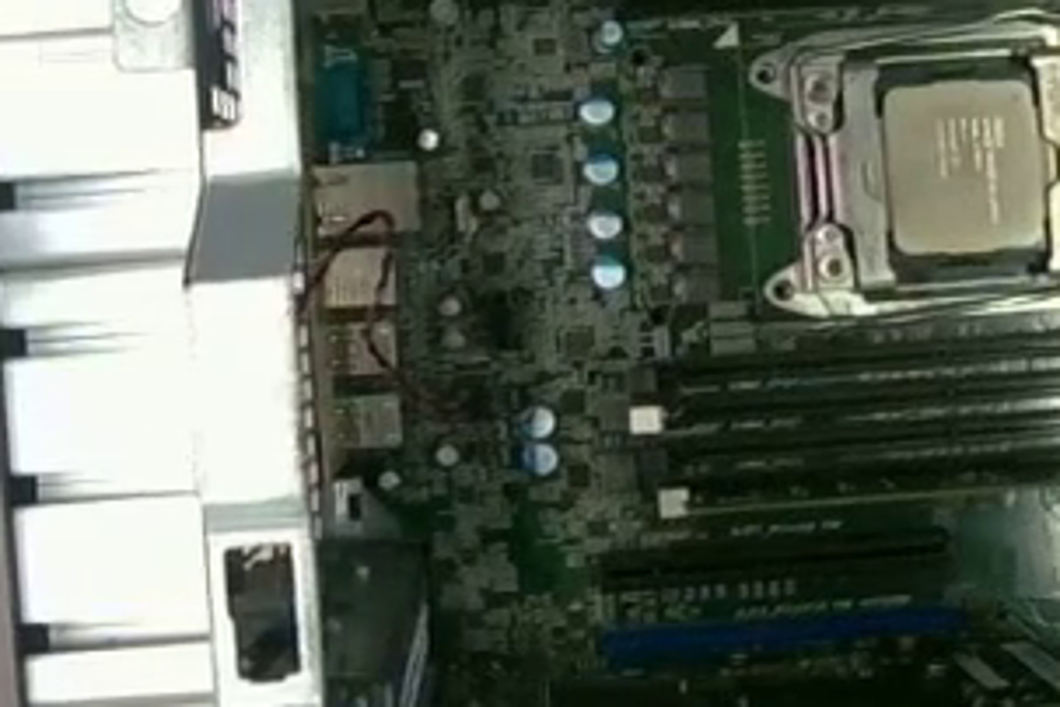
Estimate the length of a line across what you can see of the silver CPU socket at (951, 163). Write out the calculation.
True size ≈ 7.4 cm
Edges: (941, 24), (963, 310)
Size in the image = √((963 − 941)² + (310 − 24)²) = 287 px
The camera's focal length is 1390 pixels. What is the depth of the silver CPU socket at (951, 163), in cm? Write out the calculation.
Distance from the camera = focal length × true size / size in the image = 1390 × 7.4 / 287 = 35.8 cm
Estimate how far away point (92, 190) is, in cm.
37.5
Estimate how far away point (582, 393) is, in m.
0.36
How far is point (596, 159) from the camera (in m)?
0.35
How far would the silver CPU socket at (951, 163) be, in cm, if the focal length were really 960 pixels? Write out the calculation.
Distance from the camera = focal length × true size / size in the image = 960 × 7.4 / 287 = 24.8 cm
